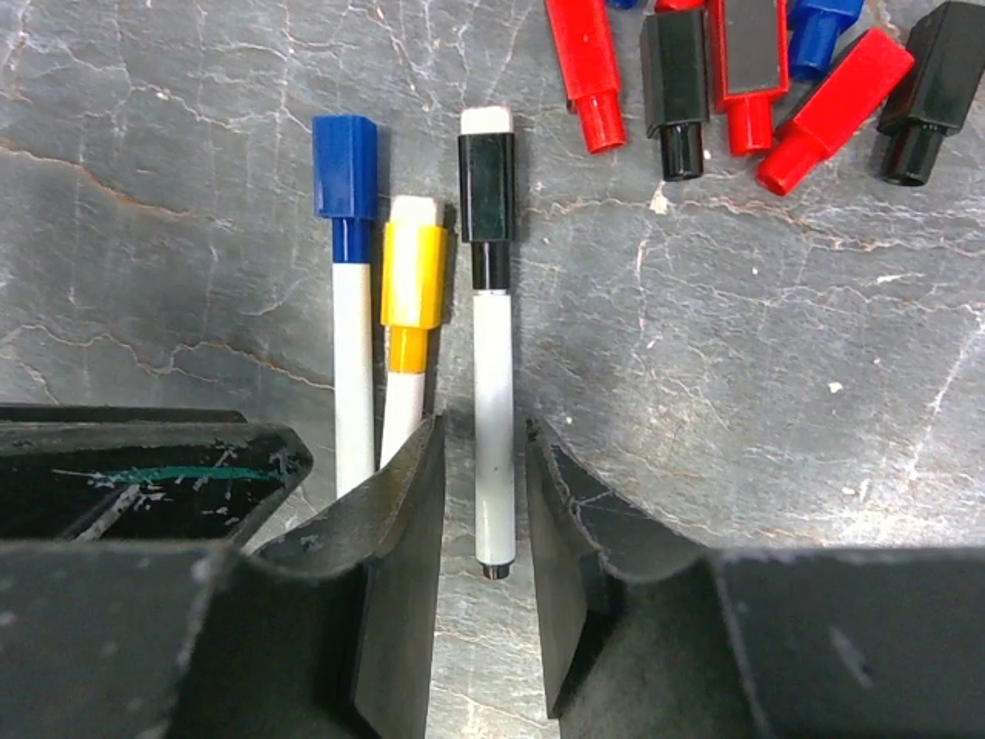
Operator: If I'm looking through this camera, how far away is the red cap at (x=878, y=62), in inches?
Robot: Approximately 4.7 inches
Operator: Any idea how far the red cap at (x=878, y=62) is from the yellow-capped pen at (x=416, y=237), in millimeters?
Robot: Approximately 102 millimeters
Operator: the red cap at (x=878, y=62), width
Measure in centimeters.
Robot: Approximately 1.1 centimeters
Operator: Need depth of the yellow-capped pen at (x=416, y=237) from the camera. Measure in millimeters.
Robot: Approximately 136 millimeters
